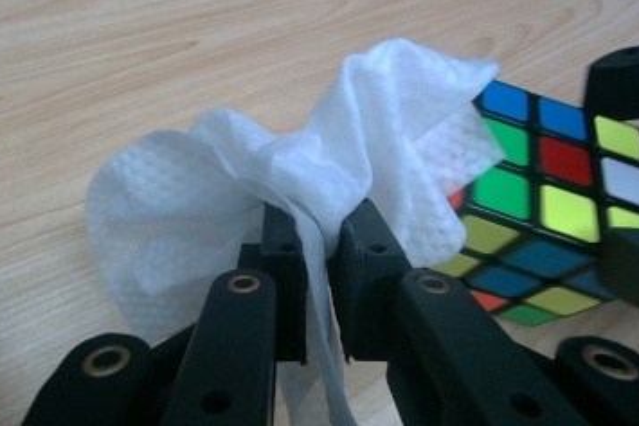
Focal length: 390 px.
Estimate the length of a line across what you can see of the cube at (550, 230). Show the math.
Actual size ~ 7.1 cm
Edge pixels: (526, 325), (581, 111)
Apparent size = sqrt((581 - 526)**2 + (325 - 111)**2) = 221 px
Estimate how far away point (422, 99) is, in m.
0.085
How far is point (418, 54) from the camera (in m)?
0.083
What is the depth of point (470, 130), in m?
0.091
